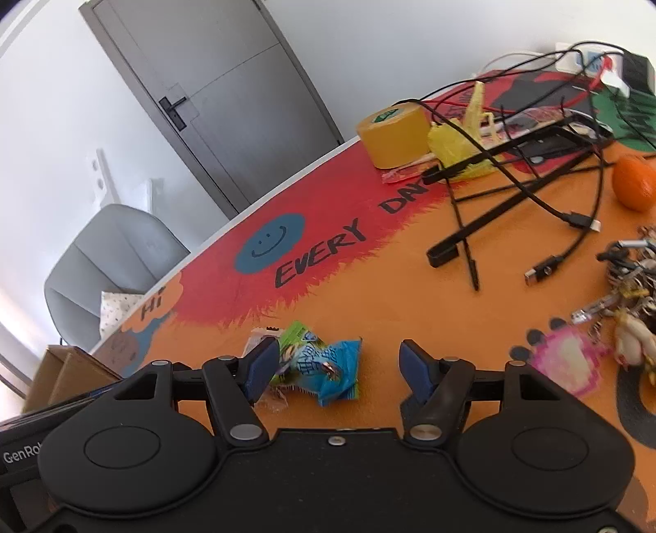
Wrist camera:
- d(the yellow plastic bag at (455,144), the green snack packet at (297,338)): 210 millimetres
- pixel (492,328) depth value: 153 millimetres
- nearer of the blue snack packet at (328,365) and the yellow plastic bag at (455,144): the blue snack packet
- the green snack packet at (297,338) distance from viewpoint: 178 millimetres
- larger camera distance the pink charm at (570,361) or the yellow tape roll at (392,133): the yellow tape roll
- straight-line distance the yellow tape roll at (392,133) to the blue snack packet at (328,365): 241 millimetres
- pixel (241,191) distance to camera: 1785 millimetres
